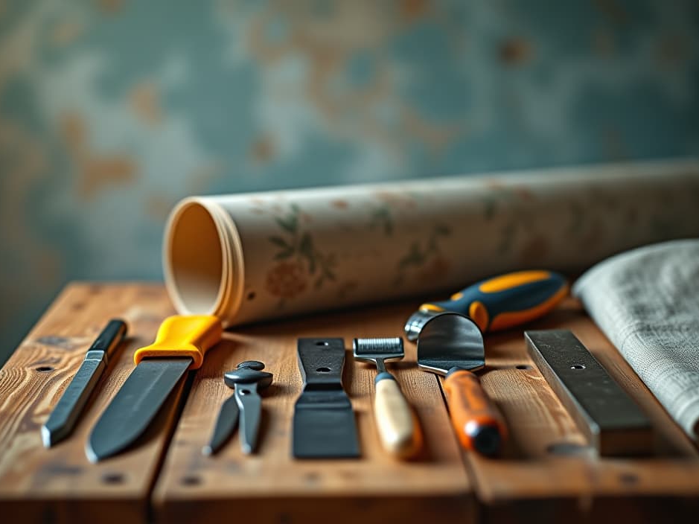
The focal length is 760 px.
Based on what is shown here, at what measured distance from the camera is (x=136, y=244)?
1.32 m

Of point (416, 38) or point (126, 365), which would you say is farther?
point (416, 38)

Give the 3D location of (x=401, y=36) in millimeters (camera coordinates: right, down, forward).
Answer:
(87, -377, 1272)

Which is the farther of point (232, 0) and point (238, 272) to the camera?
point (232, 0)

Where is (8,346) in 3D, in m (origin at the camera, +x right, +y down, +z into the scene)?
(-0.60, 0.15, 1.35)

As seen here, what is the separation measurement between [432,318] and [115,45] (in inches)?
30.7

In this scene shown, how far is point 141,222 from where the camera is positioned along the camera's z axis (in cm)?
131

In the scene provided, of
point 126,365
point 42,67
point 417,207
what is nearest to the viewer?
point 126,365

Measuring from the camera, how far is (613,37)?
1.29 m

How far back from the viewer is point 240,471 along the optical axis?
0.54m

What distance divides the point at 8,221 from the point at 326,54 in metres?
0.60

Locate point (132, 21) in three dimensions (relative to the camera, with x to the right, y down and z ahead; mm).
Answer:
(-351, -389, 1228)

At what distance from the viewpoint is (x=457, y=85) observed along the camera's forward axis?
130 cm

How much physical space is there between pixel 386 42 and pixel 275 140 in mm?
249

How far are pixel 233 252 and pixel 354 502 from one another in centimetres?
40

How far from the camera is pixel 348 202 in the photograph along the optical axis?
0.94 metres

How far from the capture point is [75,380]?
680mm

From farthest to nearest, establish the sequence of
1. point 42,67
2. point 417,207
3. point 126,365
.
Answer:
point 42,67 → point 417,207 → point 126,365

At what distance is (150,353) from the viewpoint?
0.73m

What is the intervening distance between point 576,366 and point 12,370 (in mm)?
536

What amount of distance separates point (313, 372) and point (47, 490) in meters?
0.26

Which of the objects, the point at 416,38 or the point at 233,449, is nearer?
the point at 233,449

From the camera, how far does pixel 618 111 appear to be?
1.33m
